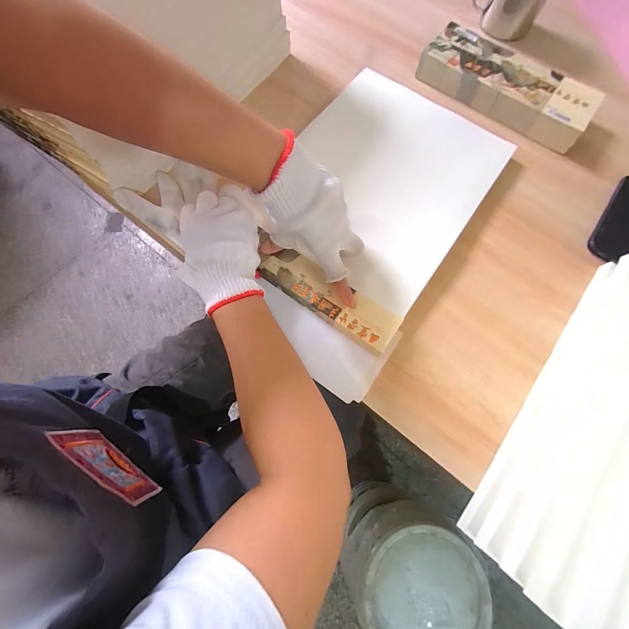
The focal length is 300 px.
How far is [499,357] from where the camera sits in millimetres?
355

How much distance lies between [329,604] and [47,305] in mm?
1501

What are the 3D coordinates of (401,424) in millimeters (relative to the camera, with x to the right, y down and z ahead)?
(95, 121, 327)

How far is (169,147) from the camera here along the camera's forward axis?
0.228 metres

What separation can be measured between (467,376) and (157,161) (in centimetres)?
45.8

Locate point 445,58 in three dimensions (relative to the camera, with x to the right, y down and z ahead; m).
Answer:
(0.200, -0.391, 0.455)

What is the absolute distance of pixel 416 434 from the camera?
0.324m

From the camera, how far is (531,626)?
36.38 inches

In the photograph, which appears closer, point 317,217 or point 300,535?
point 300,535

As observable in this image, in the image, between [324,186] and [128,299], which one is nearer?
[324,186]

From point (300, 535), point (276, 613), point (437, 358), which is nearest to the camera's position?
point (276, 613)

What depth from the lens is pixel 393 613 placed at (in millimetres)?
562

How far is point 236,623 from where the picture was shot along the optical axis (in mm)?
140

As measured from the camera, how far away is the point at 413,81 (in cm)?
48.9

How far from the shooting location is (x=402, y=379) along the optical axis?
13.53 inches

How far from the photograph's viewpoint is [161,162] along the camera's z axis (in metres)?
0.374

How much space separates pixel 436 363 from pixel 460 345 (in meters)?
0.039

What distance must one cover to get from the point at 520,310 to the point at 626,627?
29.3cm

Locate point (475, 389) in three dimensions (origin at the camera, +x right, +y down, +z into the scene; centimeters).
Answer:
(18.4, 8.6, 34.0)

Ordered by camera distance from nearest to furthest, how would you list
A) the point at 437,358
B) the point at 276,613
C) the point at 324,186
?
the point at 276,613 → the point at 324,186 → the point at 437,358

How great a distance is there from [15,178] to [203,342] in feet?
5.902

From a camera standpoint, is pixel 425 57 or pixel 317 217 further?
pixel 425 57

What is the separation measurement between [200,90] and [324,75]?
0.372 m
